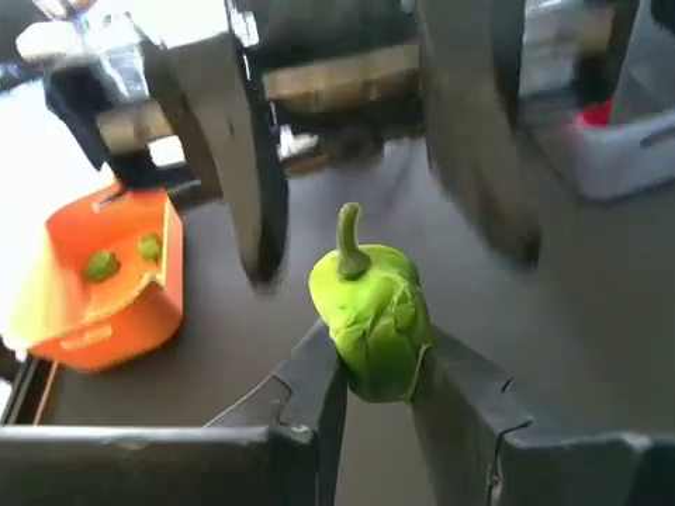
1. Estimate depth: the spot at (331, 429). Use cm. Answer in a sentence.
From the lens, the spot at (331, 429) is about 6.9 centimetres away.
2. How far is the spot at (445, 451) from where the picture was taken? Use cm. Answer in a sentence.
The range from the camera to the spot at (445, 451) is 7.7 centimetres.
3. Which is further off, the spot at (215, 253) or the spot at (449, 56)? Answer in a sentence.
Ranking the spot at (215, 253) and the spot at (449, 56) by depth, the farther comes out as the spot at (215, 253).
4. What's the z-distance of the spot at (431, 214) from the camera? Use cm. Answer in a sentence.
Measured from the camera, the spot at (431, 214) is 43.6 centimetres away.
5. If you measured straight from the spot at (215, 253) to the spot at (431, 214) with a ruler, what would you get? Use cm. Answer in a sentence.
The estimated distance from the spot at (431, 214) to the spot at (215, 253) is 23.4 centimetres.
